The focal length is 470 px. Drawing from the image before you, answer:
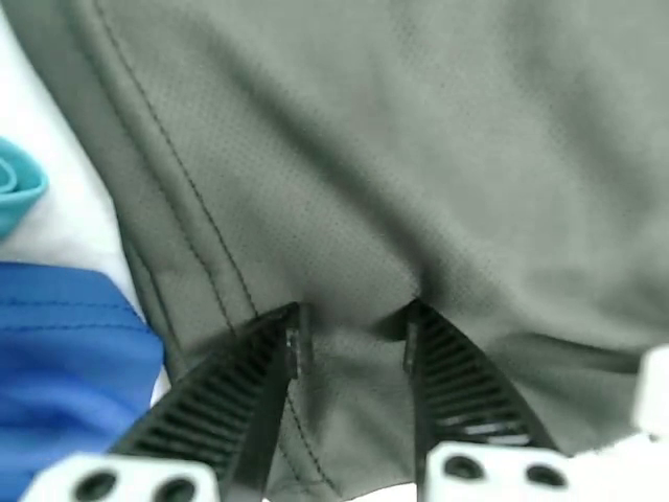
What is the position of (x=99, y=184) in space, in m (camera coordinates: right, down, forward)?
(-0.054, -0.015, 0.109)

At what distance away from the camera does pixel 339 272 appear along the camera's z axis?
12.2cm

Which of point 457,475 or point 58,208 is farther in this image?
point 58,208

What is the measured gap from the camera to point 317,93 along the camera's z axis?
0.105 metres

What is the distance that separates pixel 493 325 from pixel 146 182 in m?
0.101

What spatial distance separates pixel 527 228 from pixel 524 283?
15mm

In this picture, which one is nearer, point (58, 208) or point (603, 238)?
point (58, 208)

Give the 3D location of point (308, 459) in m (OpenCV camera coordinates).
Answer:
(-0.008, 0.065, 0.148)

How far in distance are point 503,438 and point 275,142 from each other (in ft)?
0.253

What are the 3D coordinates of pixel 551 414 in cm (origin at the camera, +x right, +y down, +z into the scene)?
(7.1, 5.3, 15.4)

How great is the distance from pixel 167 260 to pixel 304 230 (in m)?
0.035

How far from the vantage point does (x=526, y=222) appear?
0.128m

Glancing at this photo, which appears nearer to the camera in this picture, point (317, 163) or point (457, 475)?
point (457, 475)

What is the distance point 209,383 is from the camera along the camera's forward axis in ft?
0.316

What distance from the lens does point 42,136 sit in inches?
4.03

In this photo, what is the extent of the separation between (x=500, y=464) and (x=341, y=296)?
0.205 ft

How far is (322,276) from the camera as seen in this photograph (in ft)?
0.405

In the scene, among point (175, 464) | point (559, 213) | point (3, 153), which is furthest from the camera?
point (559, 213)

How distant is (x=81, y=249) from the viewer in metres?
0.112

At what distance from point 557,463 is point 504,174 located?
0.241 ft

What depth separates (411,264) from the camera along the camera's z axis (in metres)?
0.126

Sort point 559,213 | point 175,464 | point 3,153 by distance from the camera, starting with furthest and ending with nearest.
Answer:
point 559,213 → point 3,153 → point 175,464

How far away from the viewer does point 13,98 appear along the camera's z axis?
99mm
